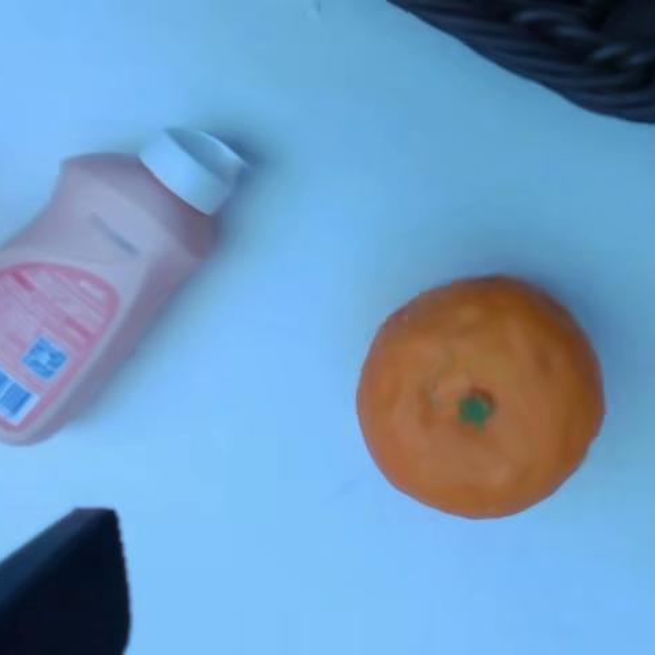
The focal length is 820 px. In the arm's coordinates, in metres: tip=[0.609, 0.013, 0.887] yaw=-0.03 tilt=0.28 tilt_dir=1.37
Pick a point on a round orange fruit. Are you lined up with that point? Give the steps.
Round orange fruit: pixel (479, 396)
Spot straight below the gripper: (405, 401)
Error right in the picture: about 0.019 m
Error up in the picture: about 0.002 m
Picture right, in the arm's axes = (cos(yaw), sin(yaw)) = (cos(-0.03), sin(-0.03)) = (1.000, -0.030)
Picture up, in the arm's axes = (-sin(yaw), cos(yaw)) = (0.030, 1.000)
Move = error right * picture right + error up * picture up = 0.019 * (1.000, -0.030) + 0.002 * (0.030, 1.000) = (0.019, 0.001) m
Goal = tip + move = (0.609, 0.013) + (0.019, 0.001) = (0.628, 0.014) m
Distance to move = sqrt(0.019^2 + 0.001^2) = 0.019 m
Lined up (within 0.02 m)? 0.019 < 0.02, so yes
